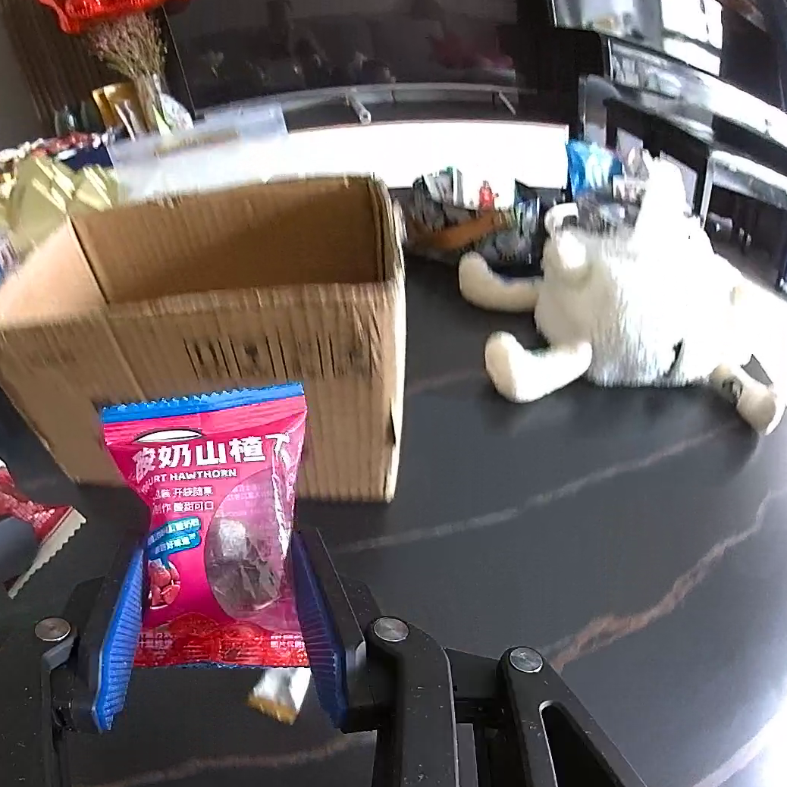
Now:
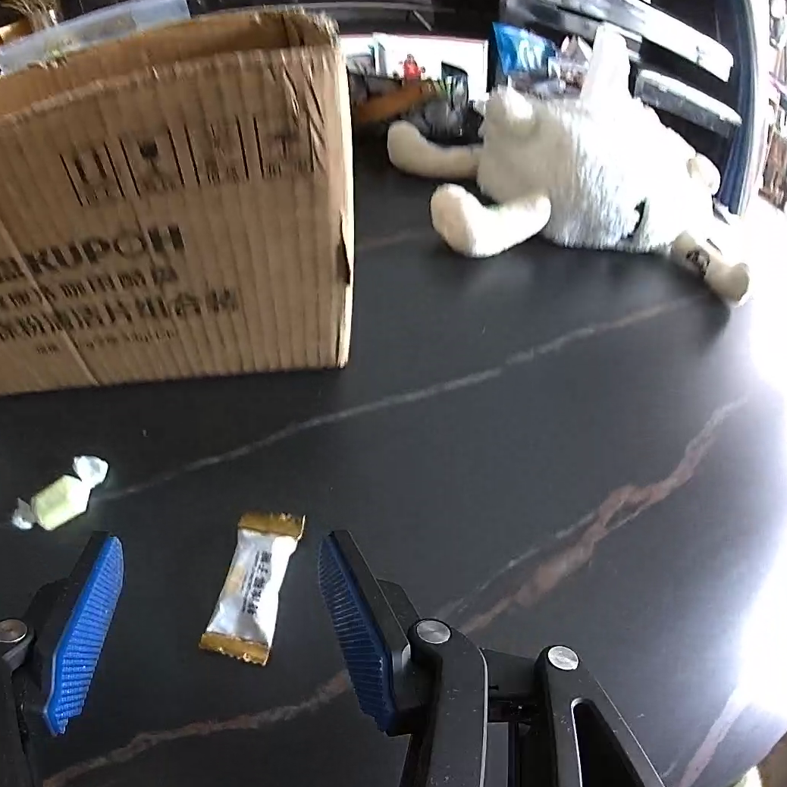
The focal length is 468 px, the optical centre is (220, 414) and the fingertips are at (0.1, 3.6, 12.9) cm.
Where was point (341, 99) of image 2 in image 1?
[396, 323]
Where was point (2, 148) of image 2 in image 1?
[139, 329]
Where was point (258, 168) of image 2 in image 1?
[331, 371]
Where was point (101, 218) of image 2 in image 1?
[211, 387]
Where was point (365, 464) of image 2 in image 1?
[392, 583]
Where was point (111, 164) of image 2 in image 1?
[222, 354]
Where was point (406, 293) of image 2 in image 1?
[453, 434]
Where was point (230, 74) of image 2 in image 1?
[314, 308]
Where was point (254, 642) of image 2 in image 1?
[286, 705]
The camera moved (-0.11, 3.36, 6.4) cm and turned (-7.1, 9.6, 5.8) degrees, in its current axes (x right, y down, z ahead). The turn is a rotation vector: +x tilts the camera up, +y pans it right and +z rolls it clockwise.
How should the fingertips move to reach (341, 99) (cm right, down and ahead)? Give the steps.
Match in image 1: (396, 323)
Lens distortion: too large to triangulate
Estimated depth ≈ 11.8 cm
Right of the camera ≈ 3.8 cm
Down from the camera ≈ -9.8 cm
Offset = (right, down, depth) − fingertips = (3.8, -9.8, 11.8) − (0.1, 3.6, 12.9) = (3.7, -13.4, -1.1) cm
Between the fingers? no
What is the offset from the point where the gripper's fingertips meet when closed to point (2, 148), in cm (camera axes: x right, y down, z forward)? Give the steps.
Match in image 1: (139, 329)
Lens distortion: too large to triangulate
Estimated depth ≈ 12.9 cm
Right of the camera ≈ -7.5 cm
Down from the camera ≈ -9.2 cm
Offset = (right, down, depth) − fingertips = (-7.5, -9.2, 12.9) − (0.1, 3.6, 12.9) = (-7.6, -12.8, 0.0) cm
Between the fingers? no
